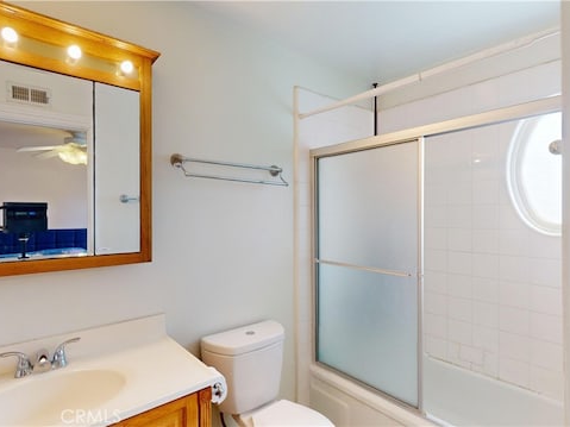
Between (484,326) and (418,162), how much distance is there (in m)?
1.26

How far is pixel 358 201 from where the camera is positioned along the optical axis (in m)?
1.99

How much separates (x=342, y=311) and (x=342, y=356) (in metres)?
0.28

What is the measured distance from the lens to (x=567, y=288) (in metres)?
0.29

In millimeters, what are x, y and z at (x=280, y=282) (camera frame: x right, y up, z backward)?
(-28, -428, -2056)

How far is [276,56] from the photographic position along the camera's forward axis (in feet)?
6.62

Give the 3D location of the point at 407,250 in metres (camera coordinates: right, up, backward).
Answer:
(0.65, -0.19, -1.73)

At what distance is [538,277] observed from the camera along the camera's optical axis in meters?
1.92

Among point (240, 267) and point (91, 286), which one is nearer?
point (91, 286)

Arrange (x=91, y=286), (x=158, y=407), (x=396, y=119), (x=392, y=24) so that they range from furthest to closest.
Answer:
1. (x=396, y=119)
2. (x=392, y=24)
3. (x=91, y=286)
4. (x=158, y=407)

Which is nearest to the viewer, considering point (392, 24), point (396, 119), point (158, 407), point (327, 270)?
point (158, 407)

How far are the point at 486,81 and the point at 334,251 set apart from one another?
57.9 inches

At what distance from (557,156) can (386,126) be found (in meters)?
1.14

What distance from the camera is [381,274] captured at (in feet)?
6.15

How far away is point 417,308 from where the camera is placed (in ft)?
5.63

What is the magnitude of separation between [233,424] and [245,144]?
1.48m

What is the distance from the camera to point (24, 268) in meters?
1.22

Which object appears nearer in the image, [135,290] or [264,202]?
[135,290]

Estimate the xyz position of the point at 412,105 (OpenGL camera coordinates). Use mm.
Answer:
(969, 824, -2501)

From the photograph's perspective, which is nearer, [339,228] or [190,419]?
[190,419]

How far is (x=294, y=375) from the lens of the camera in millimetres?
2124

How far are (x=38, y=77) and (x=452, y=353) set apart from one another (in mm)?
2731

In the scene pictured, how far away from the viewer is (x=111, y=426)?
1016 millimetres
